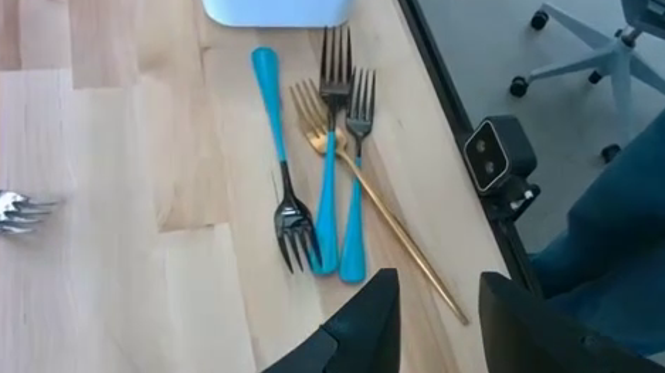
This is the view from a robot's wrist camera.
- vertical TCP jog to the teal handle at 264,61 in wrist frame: 4 cm up
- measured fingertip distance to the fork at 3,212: 30 cm
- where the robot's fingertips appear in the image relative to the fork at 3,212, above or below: below
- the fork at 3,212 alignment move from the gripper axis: 25 cm left, then 4 cm down
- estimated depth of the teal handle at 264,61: 37 cm
